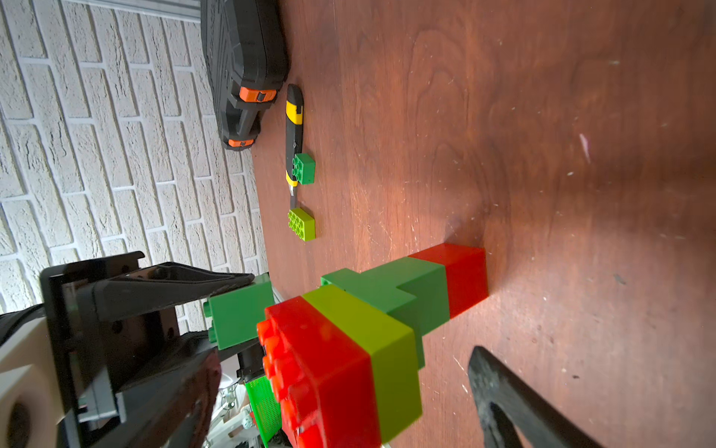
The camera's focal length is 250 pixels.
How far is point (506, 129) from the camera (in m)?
0.136
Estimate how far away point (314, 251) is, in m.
0.405
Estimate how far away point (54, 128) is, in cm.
55.7
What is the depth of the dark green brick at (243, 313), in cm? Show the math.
Physical span ≈ 3.0 cm
Edge pixels: (233, 291), (255, 338)
Span in pixels = √((255 − 233)² + (338 − 291)²) = 52 px
Distance from the camera = focal length × physical span ÷ span in pixels = 250 × 3.0 ÷ 52 = 14.4 cm
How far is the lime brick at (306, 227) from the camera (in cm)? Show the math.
Physical span ≈ 6.1 cm
Edge pixels: (290, 210), (315, 237)
Span in pixels = √((315 − 290)² + (237 − 210)²) = 37 px
Distance from the camera = focal length × physical span ÷ span in pixels = 250 × 6.1 ÷ 37 = 41.2 cm
